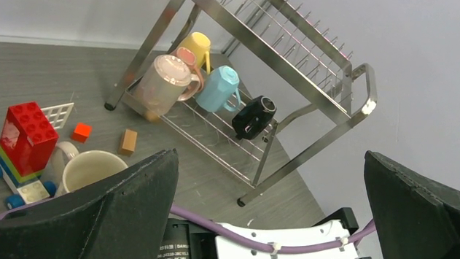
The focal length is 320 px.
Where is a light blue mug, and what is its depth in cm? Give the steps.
Location: (220, 88)
Opposite edges: (216, 69), (218, 110)
Size in pixels = sqrt((218 - 216)^2 + (110 - 69)^2) = 41 px
True size: about 11.0 cm
Distance = focal length * true size / size in pixels = 320 * 11.0 / 41 = 85.9 cm
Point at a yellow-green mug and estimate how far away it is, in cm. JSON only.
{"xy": [197, 41], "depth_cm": 79.3}
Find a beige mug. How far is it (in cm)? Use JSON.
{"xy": [96, 165], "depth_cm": 49.6}
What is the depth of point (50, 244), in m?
0.064
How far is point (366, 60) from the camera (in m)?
0.880
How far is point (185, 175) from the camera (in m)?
0.730
